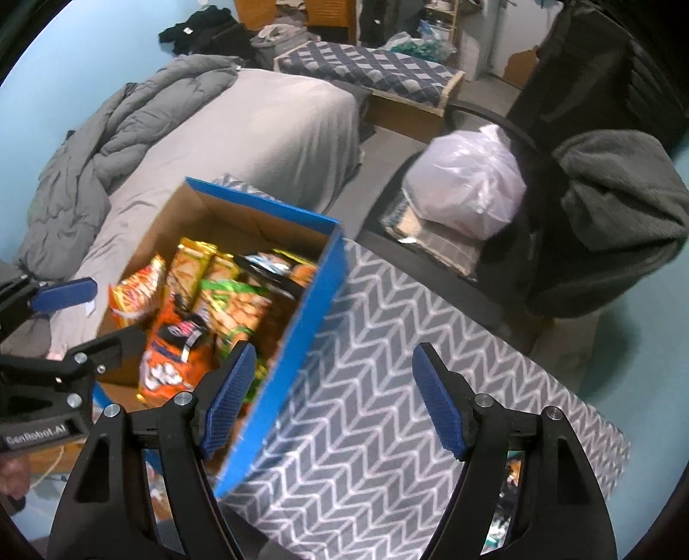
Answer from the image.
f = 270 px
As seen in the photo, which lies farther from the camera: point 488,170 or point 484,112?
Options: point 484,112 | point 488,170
point 484,112
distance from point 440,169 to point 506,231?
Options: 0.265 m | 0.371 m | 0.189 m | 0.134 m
0.265 m
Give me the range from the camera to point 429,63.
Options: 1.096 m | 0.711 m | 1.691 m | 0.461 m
1.096 m
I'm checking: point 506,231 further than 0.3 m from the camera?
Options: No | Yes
Yes
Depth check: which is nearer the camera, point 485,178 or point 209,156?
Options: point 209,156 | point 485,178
point 485,178
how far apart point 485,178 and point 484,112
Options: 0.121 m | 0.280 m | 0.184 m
0.280 m
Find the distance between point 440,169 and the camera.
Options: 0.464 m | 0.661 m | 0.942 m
0.464 m
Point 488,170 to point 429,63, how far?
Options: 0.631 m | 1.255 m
1.255 m
